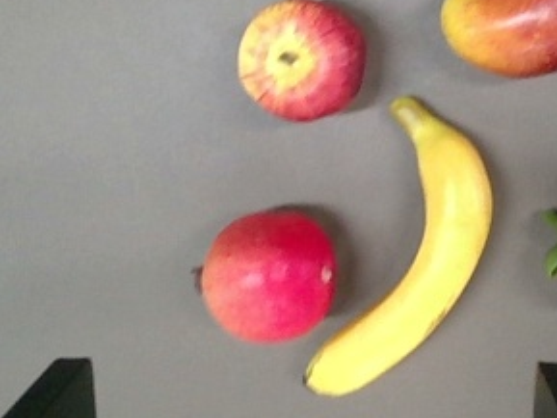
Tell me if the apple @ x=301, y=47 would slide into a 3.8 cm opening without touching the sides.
no

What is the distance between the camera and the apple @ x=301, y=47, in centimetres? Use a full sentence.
In camera coordinates, the apple @ x=301, y=47 has a depth of 40.1 cm.

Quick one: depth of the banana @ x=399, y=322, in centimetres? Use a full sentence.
In camera coordinates, the banana @ x=399, y=322 has a depth of 43.5 cm.

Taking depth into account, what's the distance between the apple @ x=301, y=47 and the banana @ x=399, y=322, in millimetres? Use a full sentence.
From the apple @ x=301, y=47 to the banana @ x=399, y=322 it is 170 mm.

